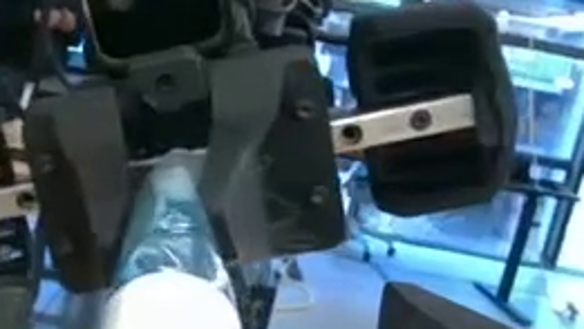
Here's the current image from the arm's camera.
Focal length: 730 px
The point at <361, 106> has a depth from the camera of 22.8 cm.
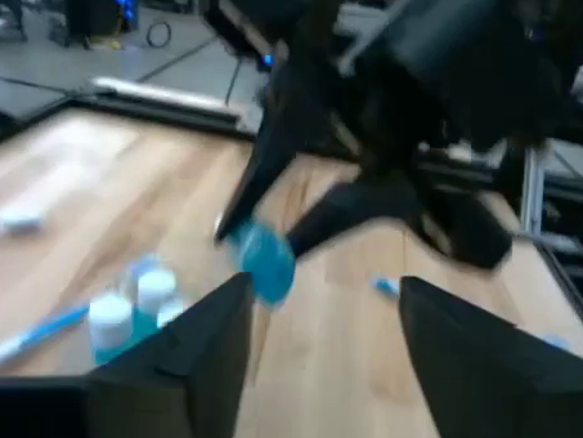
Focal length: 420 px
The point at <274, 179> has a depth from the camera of 18.4 cm.
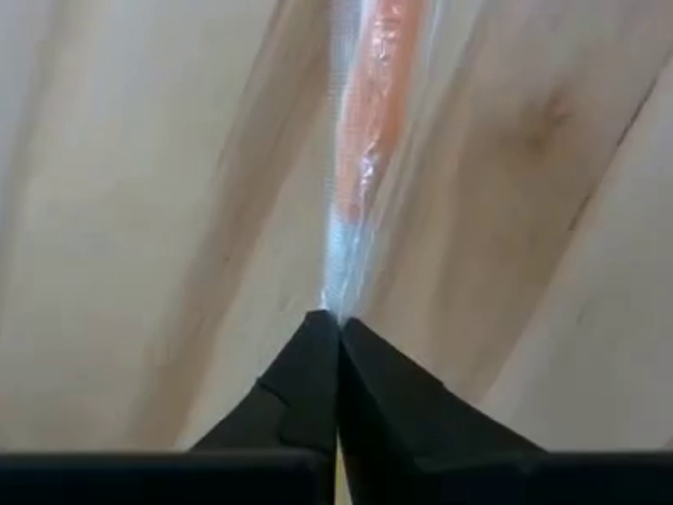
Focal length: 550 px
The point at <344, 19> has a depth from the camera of 12.5 cm.
